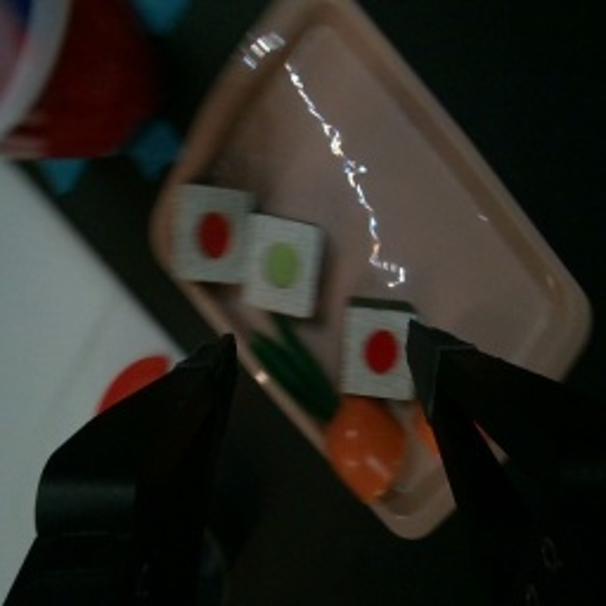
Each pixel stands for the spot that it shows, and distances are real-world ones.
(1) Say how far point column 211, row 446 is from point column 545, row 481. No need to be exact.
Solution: roughly 4 inches
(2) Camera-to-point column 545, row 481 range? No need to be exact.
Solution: roughly 3 inches
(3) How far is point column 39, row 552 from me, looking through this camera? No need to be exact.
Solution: roughly 3 inches
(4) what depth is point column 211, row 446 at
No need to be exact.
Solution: roughly 5 inches
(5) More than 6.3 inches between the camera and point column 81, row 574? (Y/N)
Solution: N
